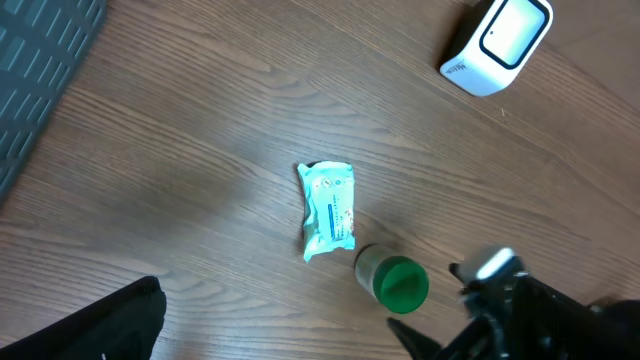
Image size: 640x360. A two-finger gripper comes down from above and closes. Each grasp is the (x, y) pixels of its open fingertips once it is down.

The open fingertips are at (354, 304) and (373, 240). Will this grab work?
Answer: No

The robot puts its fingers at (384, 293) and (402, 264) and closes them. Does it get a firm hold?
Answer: No

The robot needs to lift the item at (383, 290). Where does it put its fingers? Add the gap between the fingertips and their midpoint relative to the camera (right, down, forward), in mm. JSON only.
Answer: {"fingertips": [[374, 307], [411, 250]], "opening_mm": 86, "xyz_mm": [93, 126, 417]}

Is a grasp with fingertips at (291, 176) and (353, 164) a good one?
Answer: No

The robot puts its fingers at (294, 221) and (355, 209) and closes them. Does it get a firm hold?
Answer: Yes

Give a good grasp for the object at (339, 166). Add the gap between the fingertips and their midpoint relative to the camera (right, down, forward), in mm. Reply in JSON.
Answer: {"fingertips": [[295, 206], [355, 215]], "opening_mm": 85, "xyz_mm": [7, 41, 437]}

